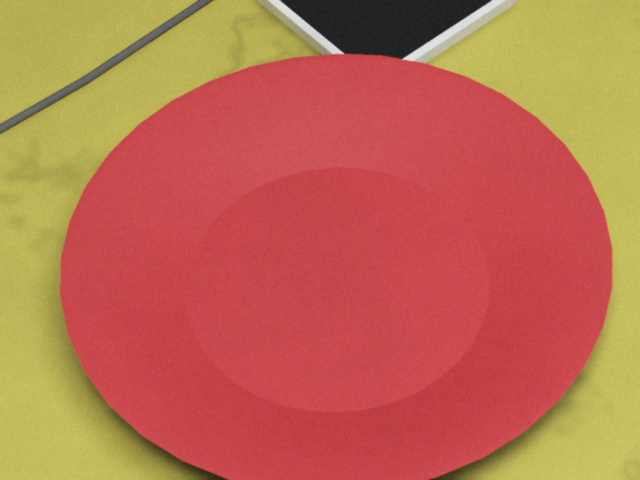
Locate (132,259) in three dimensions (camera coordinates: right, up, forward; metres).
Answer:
(-0.058, -0.006, 0.563)

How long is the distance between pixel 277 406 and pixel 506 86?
0.150 m

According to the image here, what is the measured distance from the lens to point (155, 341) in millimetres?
545

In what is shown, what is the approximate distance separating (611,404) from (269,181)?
13.4 centimetres

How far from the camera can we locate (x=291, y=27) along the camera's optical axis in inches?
25.00

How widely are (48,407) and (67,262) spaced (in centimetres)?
4.4

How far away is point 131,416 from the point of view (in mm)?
518

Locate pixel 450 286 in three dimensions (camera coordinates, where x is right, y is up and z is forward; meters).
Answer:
(0.040, -0.014, 0.561)

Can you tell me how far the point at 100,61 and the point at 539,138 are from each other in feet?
0.522

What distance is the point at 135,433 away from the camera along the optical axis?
1.763ft

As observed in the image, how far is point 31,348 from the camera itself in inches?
21.97

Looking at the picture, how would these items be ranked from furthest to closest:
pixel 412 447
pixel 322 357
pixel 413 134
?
1. pixel 413 134
2. pixel 322 357
3. pixel 412 447

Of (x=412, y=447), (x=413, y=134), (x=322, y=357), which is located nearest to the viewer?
(x=412, y=447)

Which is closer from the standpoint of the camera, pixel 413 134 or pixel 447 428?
pixel 447 428

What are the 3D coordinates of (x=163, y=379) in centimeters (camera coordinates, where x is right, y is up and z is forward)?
(-4.6, -4.1, 53.4)

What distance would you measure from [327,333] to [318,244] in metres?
0.034

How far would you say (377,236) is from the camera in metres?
0.574

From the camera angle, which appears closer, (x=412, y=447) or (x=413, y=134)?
(x=412, y=447)

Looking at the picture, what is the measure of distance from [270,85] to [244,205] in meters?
0.043

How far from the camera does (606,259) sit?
1.788 ft

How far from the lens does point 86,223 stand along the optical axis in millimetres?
564

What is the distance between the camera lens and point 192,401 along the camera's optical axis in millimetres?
530

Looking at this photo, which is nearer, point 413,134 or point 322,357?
point 322,357
